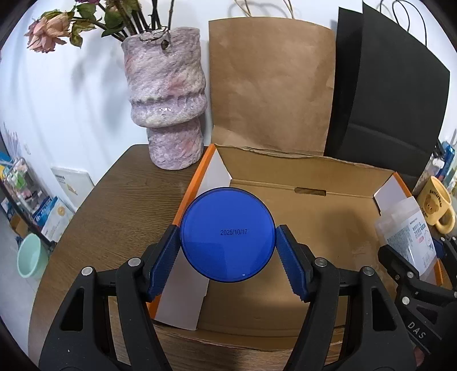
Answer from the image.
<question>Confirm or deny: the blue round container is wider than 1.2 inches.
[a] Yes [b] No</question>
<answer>a</answer>
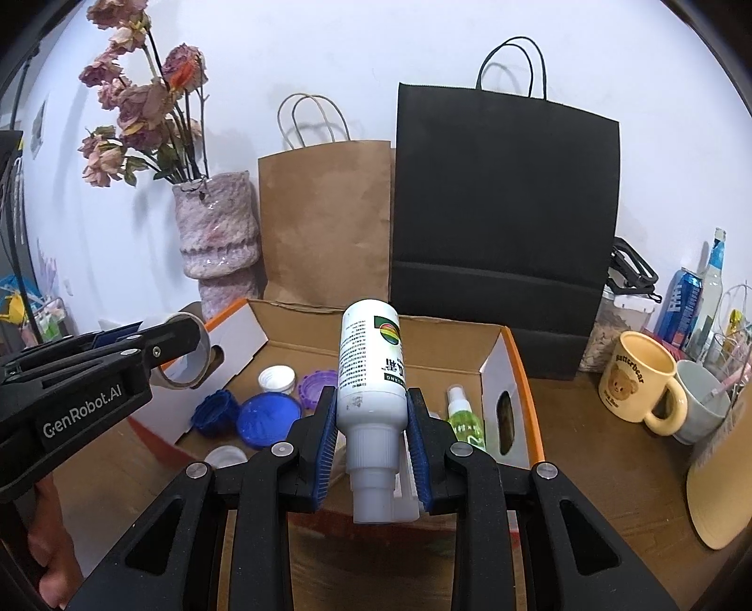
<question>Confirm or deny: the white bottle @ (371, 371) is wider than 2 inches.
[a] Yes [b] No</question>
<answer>b</answer>
